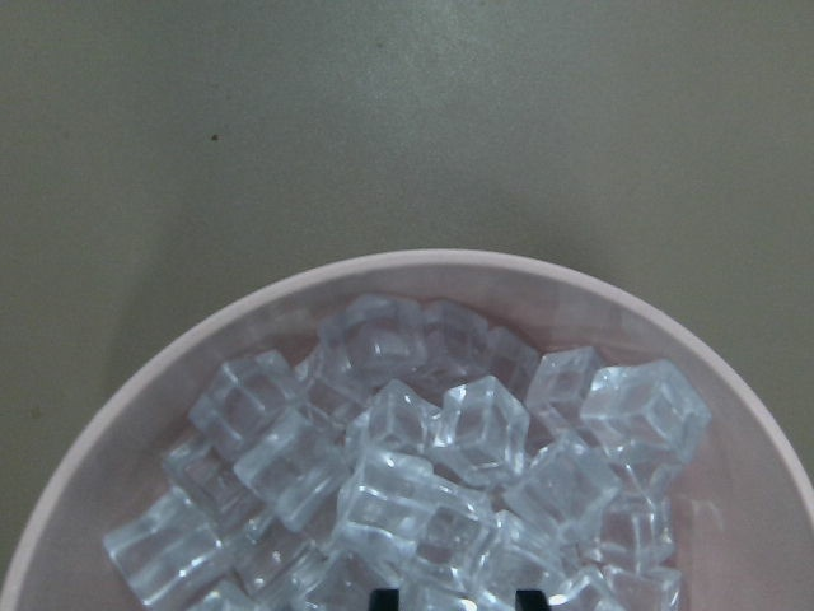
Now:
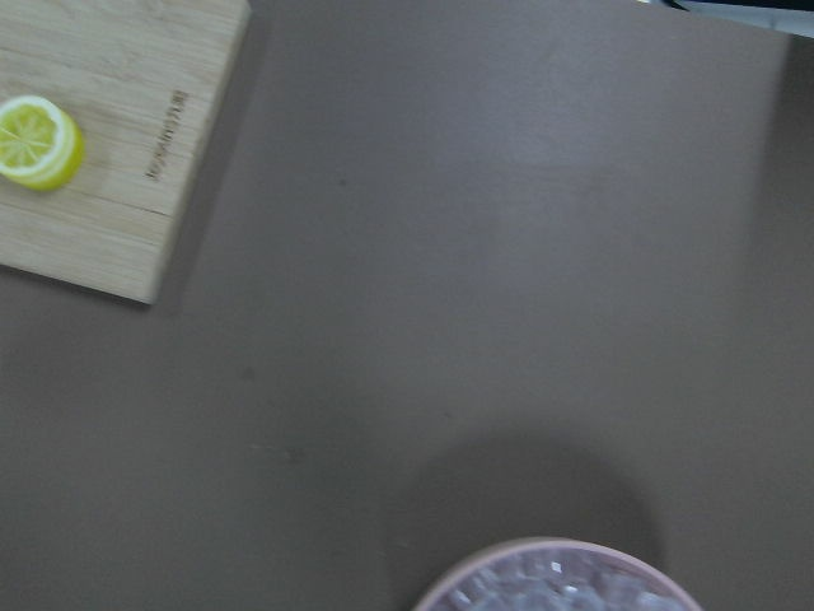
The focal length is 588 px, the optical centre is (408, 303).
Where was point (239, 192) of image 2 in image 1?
out of view
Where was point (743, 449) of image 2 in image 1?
[730, 145]
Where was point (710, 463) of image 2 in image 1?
[679, 174]
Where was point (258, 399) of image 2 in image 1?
out of view
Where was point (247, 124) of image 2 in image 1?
out of view
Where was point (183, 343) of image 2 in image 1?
out of view
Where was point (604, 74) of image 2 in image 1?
out of view
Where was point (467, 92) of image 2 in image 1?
out of view
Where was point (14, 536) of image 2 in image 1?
out of view
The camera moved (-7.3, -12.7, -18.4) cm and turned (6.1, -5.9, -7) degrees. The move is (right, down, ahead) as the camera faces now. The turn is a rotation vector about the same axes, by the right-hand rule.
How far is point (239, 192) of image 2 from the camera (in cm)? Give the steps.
Match in image 1: out of view, so can't triangulate
Estimated depth ≈ 44.0 cm
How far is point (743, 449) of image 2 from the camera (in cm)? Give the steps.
Match in image 1: (730, 145)
Lens distortion: small
Without the rotation = (730, 145) rotated by (-6.1, 5.9, 7) degrees = (820, 248)
Parallax in y = 248 - 449 = -201 px
Pixels from centre = 248 - 303 = -55 px
Depth = (focal length · move down - pixels from centre · move ahead) / parallax = (588 · (-12.7) - (-55) · (-18.4)) / (-201) = (-7467.6 - 1012) / (-201) = -8479.6 / (-201) = 42.2 cm
